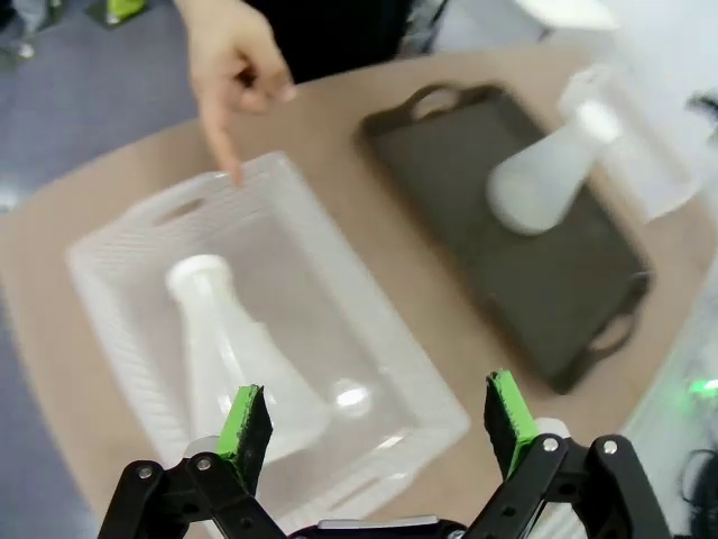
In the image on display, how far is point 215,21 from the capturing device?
26.2cm

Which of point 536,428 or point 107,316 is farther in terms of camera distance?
point 107,316

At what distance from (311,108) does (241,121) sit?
87 mm

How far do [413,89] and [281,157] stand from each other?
11.15 inches

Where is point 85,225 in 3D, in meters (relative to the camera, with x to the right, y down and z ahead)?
(-0.281, -0.052, 0.354)

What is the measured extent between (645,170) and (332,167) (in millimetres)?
532

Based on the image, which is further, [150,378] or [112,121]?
[112,121]

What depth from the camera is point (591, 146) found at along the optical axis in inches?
13.68

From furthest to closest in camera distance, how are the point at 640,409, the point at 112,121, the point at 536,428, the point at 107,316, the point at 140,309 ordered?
the point at 112,121, the point at 640,409, the point at 140,309, the point at 107,316, the point at 536,428

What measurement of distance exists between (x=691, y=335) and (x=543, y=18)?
834mm

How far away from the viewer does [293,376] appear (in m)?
0.29

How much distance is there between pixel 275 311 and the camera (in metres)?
0.37

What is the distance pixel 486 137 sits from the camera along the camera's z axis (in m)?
0.52

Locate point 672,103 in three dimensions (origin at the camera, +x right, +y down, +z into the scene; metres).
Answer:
(1.142, -0.623, 1.063)

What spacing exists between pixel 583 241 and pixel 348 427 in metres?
0.40

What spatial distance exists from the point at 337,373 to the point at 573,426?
283 mm

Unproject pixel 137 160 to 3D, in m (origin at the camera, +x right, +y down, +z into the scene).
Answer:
(-0.243, -0.128, 0.392)

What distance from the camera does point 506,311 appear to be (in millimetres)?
428

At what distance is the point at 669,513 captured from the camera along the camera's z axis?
530mm

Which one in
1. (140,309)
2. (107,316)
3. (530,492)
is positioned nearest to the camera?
(530,492)

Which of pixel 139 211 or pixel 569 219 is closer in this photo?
pixel 139 211

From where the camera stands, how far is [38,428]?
3.003 feet

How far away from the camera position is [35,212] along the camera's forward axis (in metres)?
0.34
